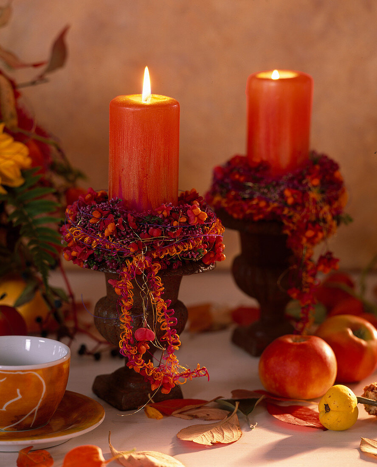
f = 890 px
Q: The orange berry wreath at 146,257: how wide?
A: about 14.5 cm
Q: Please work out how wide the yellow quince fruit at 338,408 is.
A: about 3.8 cm
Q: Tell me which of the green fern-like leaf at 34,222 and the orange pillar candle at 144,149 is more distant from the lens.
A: the green fern-like leaf
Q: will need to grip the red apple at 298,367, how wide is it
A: about 7.7 cm
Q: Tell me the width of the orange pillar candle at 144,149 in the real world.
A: about 6.3 cm
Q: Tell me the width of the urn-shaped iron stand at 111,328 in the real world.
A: about 14.1 cm
